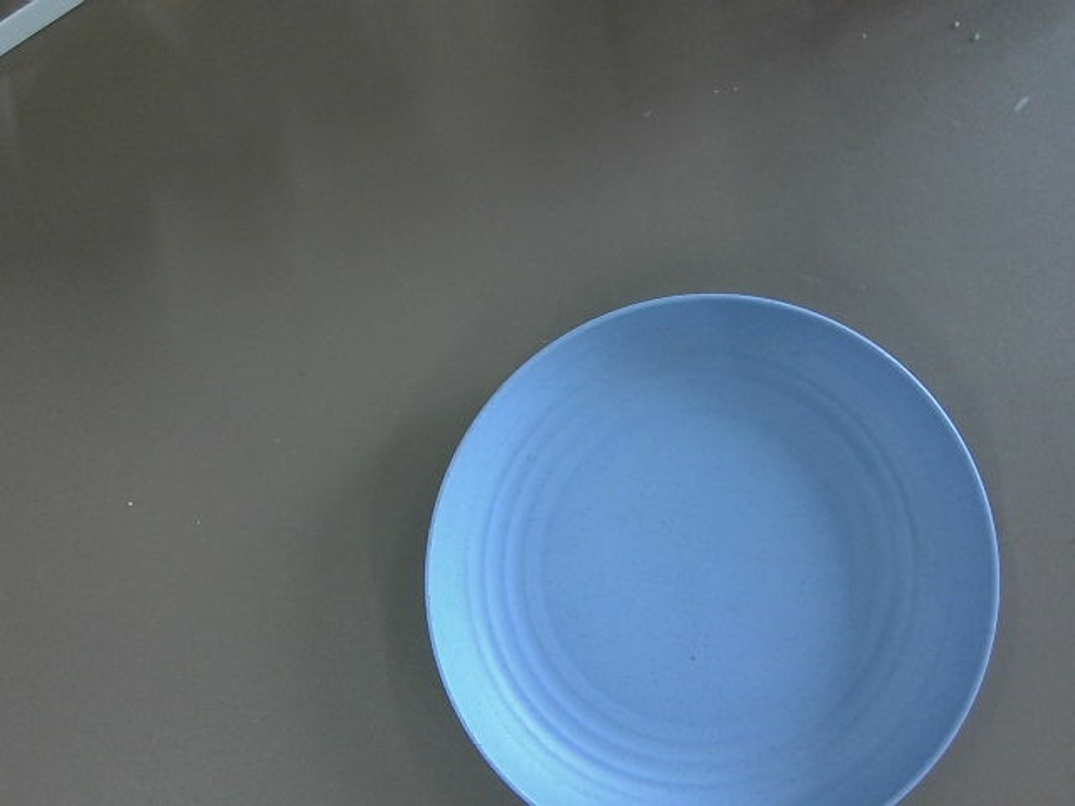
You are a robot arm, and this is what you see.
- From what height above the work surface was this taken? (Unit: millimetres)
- Roughly 334 millimetres.
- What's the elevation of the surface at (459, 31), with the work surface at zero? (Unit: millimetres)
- Roughly 0 millimetres.
